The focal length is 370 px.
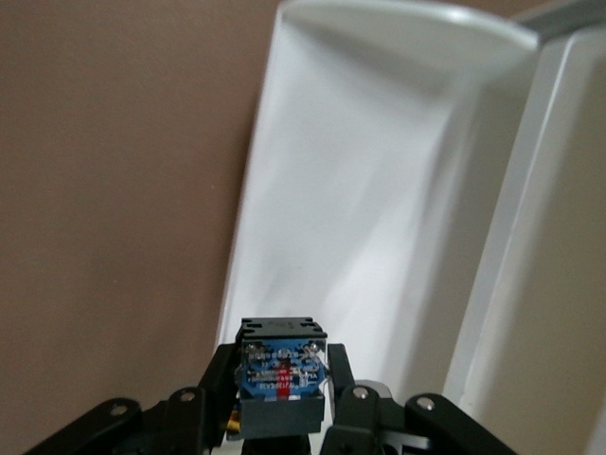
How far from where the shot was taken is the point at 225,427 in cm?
13.5

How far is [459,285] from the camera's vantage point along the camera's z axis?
0.251 metres

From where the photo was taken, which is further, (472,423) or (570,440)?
(570,440)

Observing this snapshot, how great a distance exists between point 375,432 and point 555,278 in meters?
0.116

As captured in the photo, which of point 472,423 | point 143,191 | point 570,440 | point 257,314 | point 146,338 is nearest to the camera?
point 472,423

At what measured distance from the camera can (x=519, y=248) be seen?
16.6cm

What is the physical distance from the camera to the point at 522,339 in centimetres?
17.0

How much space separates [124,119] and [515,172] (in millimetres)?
230

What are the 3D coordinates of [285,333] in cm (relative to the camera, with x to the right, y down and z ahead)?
(-0.8, 4.1, 14.5)

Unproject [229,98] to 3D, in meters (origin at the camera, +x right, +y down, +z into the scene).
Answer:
(-0.053, -0.091, 0.255)

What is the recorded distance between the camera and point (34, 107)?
8.73 inches

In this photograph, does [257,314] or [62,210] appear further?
[62,210]

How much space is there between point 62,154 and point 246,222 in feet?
0.448

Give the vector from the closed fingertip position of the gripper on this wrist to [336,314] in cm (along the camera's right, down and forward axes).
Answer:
(3.0, -0.6, 6.6)

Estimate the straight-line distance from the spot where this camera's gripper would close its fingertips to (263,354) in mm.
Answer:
29

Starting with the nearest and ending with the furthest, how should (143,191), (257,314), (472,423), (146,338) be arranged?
(472,423), (257,314), (143,191), (146,338)

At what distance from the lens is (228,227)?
0.277m

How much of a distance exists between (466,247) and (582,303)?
0.315 ft

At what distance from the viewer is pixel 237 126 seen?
0.858 feet

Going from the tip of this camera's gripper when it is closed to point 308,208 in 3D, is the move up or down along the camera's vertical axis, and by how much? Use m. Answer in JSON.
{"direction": "up", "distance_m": 0.071}

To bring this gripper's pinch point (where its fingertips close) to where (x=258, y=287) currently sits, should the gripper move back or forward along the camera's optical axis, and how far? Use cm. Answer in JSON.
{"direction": "forward", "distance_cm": 4.4}

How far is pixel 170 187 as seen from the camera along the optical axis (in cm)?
25.8

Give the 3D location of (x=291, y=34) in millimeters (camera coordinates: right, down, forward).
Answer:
(-7, -97, 181)

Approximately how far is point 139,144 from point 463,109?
0.209 m

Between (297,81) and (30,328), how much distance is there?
9.67 inches

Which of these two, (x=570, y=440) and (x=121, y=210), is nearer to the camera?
(x=570, y=440)

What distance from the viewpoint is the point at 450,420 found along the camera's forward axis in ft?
0.327
